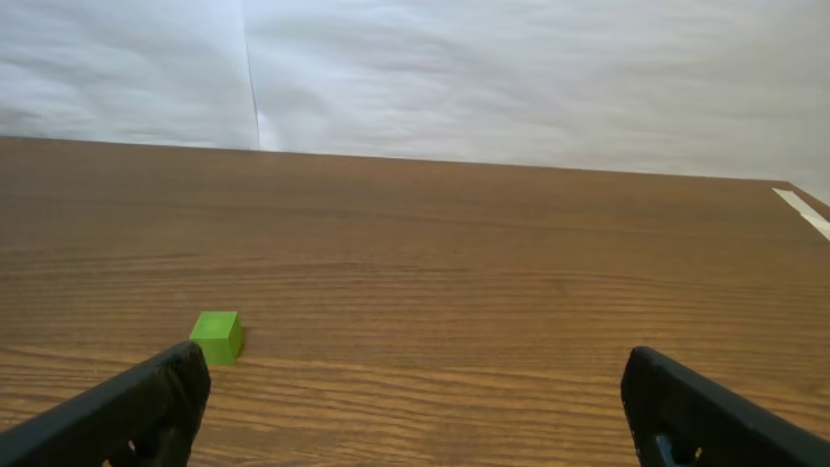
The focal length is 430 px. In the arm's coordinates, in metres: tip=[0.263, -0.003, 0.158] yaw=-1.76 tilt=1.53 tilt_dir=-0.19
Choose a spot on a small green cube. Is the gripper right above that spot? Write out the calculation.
Small green cube: at (217, 330)
Where the gripper would land: below the image
Error right in the image ≈ -0.133 m
Error up in the image ≈ 0.149 m
Image right, in the arm's axes = (cos(yaw), sin(yaw)) = (cos(-1.76), sin(-1.76)) = (-0.188, -0.982)
Image up, in the arm's axes = (-sin(yaw), cos(yaw)) = (0.982, -0.188)
Move = error right × image right + error up × image up = -0.133 × (-0.188, -0.982) + 0.149 × (0.982, -0.188) = (0.171, 0.103) m
Goal = tip + move = (0.263, -0.003) + (0.171, 0.103) = (0.434, 0.100) m
Distance to move = √(0.171² + 0.103²) = 0.200 m
Lined up (within 0.02 m)? 0.200 ≥ 0.02, so no
